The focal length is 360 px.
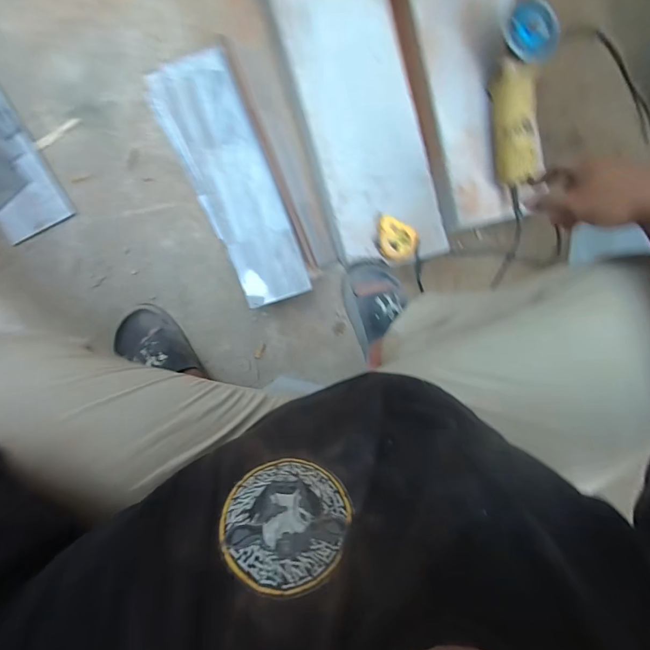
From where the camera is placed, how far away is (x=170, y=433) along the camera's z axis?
331 millimetres

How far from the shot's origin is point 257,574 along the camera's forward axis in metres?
0.20

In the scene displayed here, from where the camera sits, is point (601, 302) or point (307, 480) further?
point (601, 302)

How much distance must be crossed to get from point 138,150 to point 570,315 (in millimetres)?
725

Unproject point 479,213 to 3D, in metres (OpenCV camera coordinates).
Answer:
(0.299, -0.217, 0.707)

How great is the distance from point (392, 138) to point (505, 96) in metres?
0.20

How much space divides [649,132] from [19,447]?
123.9cm

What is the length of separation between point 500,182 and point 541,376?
437mm

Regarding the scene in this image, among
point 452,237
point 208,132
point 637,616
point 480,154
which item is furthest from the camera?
point 452,237

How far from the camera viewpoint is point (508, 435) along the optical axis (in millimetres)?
417

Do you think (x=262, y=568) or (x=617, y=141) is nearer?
(x=262, y=568)

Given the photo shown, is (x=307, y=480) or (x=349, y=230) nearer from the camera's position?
(x=307, y=480)

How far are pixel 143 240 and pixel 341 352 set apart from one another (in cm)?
43.6

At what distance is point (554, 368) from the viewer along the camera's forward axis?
0.39 metres

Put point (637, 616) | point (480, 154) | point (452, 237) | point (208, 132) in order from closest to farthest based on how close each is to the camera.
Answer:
point (637, 616) → point (208, 132) → point (480, 154) → point (452, 237)

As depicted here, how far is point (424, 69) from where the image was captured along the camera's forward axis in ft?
2.20

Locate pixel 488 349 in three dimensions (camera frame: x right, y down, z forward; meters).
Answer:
(0.194, 0.029, 0.436)

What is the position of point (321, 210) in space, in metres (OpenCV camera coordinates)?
(-0.007, -0.220, 0.688)

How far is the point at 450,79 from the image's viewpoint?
2.195 feet

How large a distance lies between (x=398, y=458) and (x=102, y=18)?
2.825ft

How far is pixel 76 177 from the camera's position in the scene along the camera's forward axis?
630 millimetres

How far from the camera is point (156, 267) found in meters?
0.67

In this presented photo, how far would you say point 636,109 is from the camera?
2.731ft
